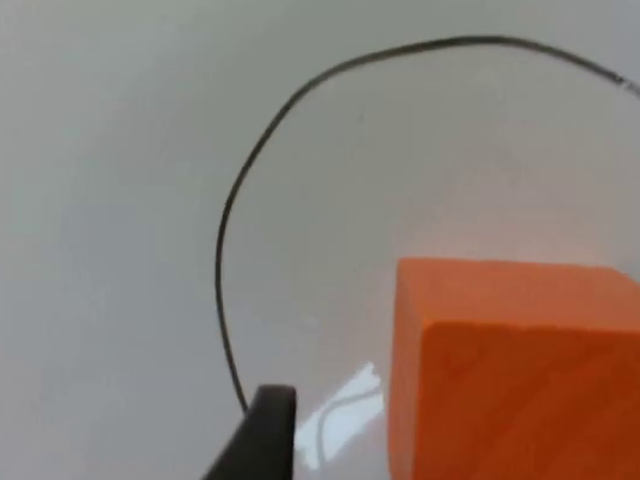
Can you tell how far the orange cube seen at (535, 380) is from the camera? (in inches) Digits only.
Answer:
5
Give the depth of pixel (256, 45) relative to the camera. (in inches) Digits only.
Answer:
6
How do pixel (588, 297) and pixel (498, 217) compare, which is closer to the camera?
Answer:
pixel (588, 297)
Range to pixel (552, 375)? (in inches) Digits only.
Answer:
5
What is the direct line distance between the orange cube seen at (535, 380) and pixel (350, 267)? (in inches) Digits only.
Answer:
2
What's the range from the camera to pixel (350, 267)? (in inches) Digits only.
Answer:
7
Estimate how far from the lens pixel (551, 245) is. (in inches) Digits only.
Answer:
6
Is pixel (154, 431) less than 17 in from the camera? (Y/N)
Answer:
Y
